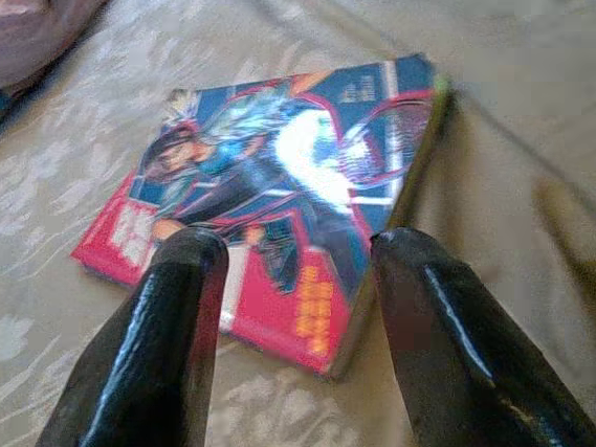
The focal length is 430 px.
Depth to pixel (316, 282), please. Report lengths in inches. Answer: 6.8
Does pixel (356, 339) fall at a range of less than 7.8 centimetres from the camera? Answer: nope
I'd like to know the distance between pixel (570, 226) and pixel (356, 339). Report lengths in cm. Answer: 8.7
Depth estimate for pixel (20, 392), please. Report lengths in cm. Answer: 24.4
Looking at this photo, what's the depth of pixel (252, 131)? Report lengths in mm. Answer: 249
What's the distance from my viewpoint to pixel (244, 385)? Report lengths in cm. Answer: 17.4
